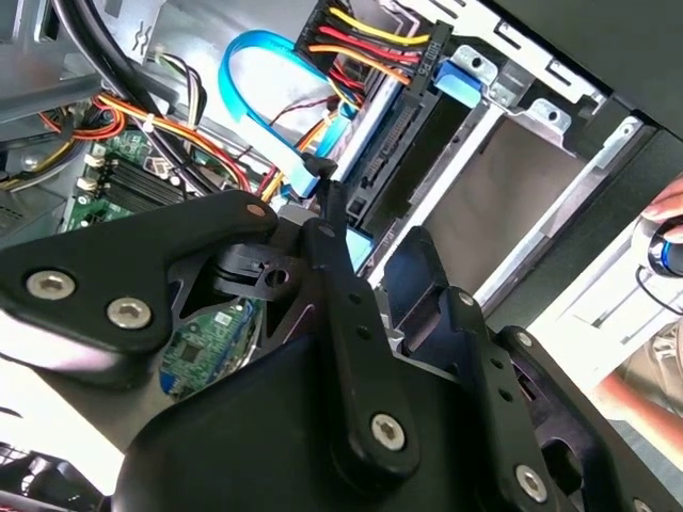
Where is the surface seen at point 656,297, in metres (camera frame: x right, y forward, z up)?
(0.286, 0.378, -0.039)

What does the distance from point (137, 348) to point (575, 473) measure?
9.3 cm

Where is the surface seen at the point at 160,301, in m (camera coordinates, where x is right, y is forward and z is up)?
(-0.030, 0.070, -0.008)

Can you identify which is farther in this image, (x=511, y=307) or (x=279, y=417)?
(x=511, y=307)

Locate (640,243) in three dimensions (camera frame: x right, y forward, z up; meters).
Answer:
(0.252, 0.351, 0.008)

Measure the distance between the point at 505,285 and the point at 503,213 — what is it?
6.4 centimetres

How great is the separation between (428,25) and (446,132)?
4.2cm

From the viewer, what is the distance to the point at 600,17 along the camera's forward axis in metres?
0.127

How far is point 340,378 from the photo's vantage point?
0.232 feet

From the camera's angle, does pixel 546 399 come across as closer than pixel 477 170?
Yes

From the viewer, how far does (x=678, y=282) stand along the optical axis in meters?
0.369

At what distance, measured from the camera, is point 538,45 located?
0.444 ft

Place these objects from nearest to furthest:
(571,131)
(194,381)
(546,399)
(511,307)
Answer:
(546,399)
(571,131)
(511,307)
(194,381)

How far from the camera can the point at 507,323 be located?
0.595 ft

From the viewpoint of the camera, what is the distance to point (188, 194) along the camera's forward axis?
0.311 m

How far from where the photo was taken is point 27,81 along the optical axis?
8.11 inches

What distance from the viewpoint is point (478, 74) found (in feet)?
0.489

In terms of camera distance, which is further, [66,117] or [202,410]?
[66,117]

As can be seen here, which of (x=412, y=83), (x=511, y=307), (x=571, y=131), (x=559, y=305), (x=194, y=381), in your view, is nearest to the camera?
(x=412, y=83)

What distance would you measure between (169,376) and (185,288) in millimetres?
360

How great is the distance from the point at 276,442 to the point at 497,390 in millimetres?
47

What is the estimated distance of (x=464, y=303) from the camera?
119 millimetres

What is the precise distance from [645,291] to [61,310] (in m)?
0.443
